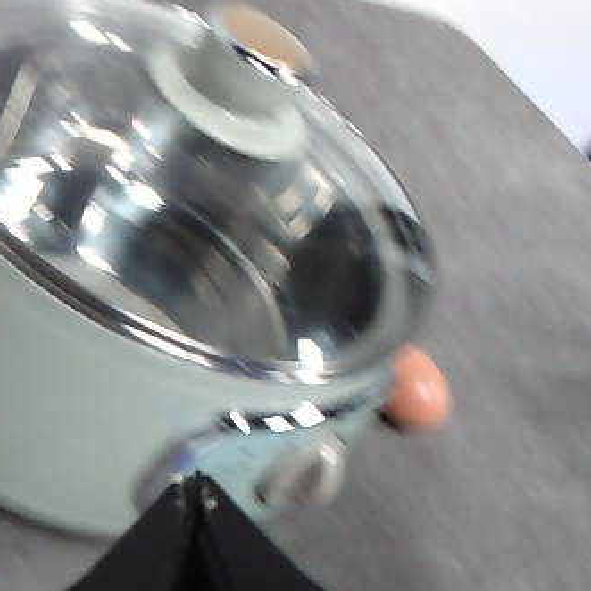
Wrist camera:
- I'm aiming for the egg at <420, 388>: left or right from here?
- Right.
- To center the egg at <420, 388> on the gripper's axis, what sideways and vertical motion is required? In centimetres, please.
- 14.0 cm right; 13.1 cm down.
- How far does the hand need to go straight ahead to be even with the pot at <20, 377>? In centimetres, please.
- 13.8 cm.
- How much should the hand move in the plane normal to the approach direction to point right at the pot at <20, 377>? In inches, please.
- 2.3 in left; 1.4 in down.
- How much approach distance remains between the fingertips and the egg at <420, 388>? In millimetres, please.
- 343 mm.
